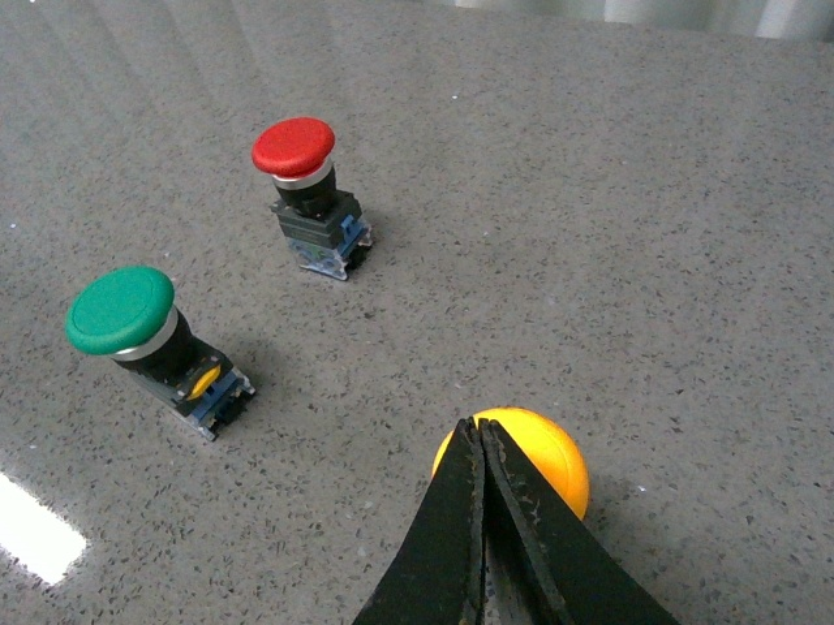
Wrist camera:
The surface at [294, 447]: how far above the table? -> Measured up from the table, the surface at [294, 447] is at 0 millimeters.
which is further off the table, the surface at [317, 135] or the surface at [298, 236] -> The one that's higher is the surface at [317, 135].
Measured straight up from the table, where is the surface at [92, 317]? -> The surface at [92, 317] is 77 millimeters above the table.
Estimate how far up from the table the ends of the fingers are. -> The fingertips are 113 millimeters off the table.
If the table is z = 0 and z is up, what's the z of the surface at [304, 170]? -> Measured up from the table, the surface at [304, 170] is at 69 millimeters.
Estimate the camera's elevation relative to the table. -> The lens's height over the table is 206 millimeters.
